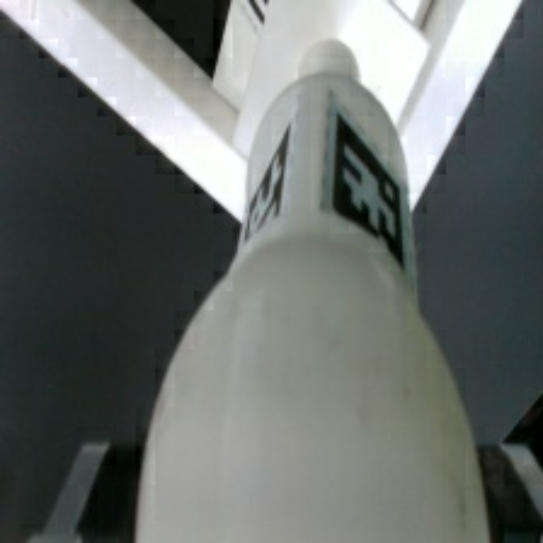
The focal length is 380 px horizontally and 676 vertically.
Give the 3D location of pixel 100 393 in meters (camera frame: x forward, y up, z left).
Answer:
(0.308, -0.057, 0.140)

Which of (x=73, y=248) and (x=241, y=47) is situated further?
(x=73, y=248)

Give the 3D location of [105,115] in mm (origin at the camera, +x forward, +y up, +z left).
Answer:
(228, 51, 101)

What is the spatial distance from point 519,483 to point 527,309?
20.0 centimetres

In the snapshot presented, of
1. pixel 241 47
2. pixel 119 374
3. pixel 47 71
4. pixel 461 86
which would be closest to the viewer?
pixel 461 86

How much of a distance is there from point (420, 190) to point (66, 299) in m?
0.242

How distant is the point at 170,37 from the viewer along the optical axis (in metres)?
0.209

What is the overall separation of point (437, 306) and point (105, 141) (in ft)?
0.721

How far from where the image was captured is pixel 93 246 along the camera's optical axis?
26.0 centimetres

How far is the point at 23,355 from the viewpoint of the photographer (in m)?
0.300

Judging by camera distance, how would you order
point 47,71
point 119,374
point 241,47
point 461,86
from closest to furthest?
point 461,86, point 241,47, point 47,71, point 119,374

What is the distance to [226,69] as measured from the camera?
0.206m

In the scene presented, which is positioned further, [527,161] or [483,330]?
[483,330]

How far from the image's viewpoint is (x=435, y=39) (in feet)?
0.579

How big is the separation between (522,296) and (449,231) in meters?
0.059

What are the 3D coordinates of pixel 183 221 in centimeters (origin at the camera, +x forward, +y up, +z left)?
(24.8, 1.7, 6.0)

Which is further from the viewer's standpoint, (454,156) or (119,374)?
(119,374)

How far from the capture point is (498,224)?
0.232 meters

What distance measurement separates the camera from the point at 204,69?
213mm

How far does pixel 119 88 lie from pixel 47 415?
0.701 ft

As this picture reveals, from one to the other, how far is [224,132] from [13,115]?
137mm

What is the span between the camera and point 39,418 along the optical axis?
32.4 centimetres

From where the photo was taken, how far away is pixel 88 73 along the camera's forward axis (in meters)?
0.187
